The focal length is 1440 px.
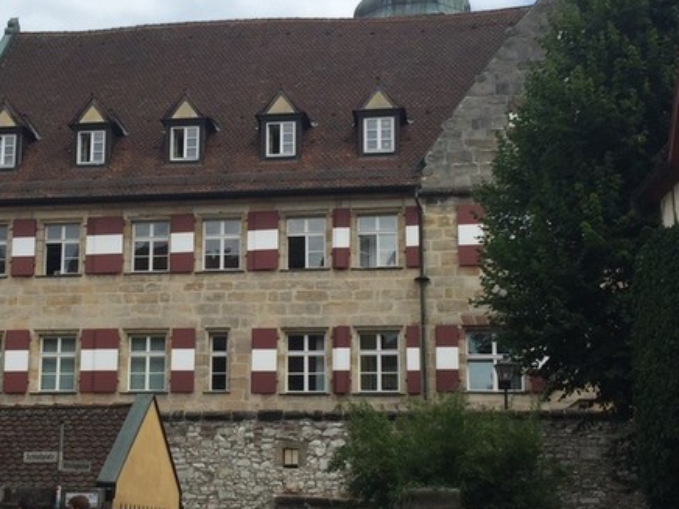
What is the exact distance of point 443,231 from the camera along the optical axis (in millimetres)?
34040

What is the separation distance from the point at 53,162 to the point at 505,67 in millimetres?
11538

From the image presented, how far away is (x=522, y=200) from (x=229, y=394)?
1177 cm

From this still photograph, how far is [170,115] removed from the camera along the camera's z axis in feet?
119

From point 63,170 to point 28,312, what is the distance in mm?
3942

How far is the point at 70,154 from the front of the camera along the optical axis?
3665 centimetres

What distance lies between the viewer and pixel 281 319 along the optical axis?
3392 cm

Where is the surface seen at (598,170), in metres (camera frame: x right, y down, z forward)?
(4.04, -1.31, 23.19)

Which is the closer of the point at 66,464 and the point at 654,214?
the point at 66,464

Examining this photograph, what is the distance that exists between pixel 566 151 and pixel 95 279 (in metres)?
14.8

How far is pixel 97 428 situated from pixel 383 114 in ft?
59.8

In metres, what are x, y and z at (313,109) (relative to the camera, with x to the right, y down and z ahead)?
(-0.68, -3.74, 37.35)

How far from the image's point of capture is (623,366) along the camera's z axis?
75.2ft

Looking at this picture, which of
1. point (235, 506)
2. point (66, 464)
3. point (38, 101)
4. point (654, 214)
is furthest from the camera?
point (38, 101)

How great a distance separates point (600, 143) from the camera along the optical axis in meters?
23.6

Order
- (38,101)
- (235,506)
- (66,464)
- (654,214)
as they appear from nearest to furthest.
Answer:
(66,464) → (654,214) → (235,506) → (38,101)

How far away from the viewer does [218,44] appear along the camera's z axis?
40790 millimetres

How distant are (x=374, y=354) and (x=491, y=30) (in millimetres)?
11005

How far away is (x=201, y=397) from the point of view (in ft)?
110

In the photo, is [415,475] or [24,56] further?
[24,56]

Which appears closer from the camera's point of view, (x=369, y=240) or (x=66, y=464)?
(x=66, y=464)

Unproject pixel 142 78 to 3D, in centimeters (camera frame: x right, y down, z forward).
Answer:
(-544, -487, 3954)

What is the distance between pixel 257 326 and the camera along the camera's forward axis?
33955 mm
